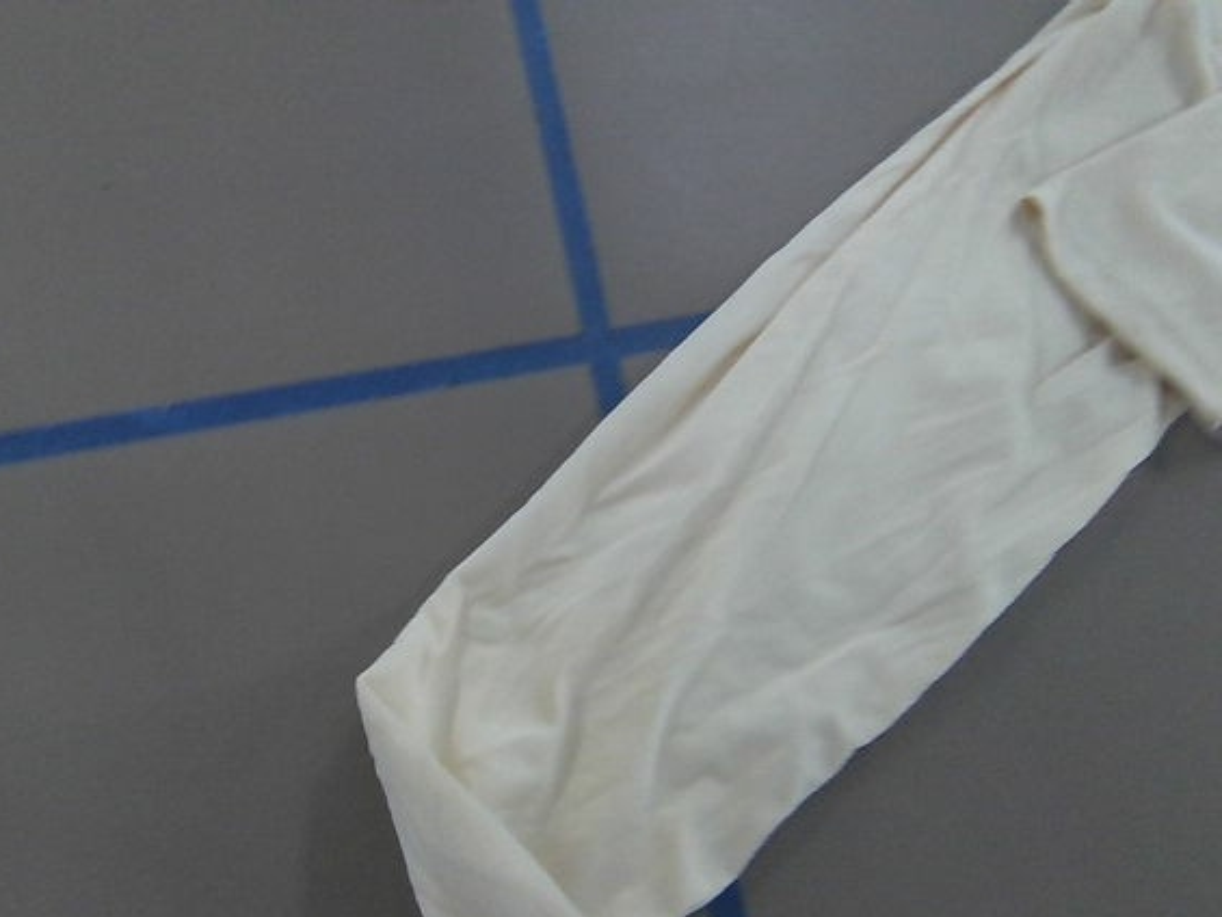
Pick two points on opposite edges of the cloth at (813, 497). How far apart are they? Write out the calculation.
Actual size ≈ 12.6 cm
Edges: (670, 355), (965, 648)
Size in pixels = sqrt((965 - 670)^2 + (648 - 355)^2) = 416 px
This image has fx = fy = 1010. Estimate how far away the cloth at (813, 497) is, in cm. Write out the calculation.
Distance = focal length * actual size / size in pixels = 1010 * 12.6 / 416 = 30.6 cm
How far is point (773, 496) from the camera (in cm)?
30.5
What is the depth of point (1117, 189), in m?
0.336
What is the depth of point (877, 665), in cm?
30.1
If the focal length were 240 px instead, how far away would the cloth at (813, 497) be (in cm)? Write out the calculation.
Distance = focal length * actual size / size in pixels = 240 * 12.6 / 416 = 7.3 cm
